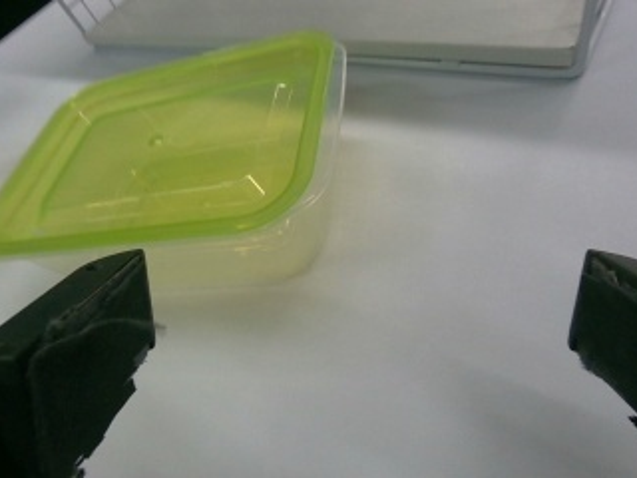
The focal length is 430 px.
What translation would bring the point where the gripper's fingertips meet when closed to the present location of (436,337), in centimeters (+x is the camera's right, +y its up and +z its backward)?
(3.1, -2.7, -3.4)

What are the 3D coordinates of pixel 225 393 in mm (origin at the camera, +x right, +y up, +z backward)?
(-34, -57, -159)

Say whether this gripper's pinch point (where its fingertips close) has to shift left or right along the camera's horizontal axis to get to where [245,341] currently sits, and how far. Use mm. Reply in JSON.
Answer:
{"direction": "left", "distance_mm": 38}

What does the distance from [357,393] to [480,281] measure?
2.29 inches

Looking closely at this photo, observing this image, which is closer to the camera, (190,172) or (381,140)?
(381,140)

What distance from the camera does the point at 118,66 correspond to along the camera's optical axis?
353mm

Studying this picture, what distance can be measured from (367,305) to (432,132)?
91mm

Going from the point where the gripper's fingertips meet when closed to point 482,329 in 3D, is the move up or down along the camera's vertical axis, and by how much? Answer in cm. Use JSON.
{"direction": "down", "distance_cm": 2.4}

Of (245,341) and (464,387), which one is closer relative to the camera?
(464,387)

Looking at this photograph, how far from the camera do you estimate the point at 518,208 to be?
16.5 centimetres

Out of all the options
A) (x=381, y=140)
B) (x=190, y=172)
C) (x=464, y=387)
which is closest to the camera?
(x=464, y=387)

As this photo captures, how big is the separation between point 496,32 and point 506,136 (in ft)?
0.182

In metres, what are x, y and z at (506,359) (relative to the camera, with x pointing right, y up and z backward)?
(0.059, -0.038, -0.136)

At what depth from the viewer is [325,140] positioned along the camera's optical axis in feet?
0.499

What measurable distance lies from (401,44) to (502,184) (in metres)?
0.098

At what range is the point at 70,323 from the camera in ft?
0.211

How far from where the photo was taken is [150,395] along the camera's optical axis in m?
0.168

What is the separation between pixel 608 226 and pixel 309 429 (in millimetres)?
124

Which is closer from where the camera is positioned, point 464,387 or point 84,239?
point 464,387

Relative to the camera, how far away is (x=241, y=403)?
155 millimetres

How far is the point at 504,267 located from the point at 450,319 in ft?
0.090

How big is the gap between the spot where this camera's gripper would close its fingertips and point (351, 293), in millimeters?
56

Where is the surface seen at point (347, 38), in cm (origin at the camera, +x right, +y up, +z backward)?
(1.6, 11.1, -24.0)

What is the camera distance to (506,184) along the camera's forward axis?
0.172 metres

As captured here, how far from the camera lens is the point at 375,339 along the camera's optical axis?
0.502ft

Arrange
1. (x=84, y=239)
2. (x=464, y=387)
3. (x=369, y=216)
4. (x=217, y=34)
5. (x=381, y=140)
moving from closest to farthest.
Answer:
(x=464, y=387) → (x=84, y=239) → (x=369, y=216) → (x=381, y=140) → (x=217, y=34)

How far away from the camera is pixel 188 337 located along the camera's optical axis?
0.179 metres
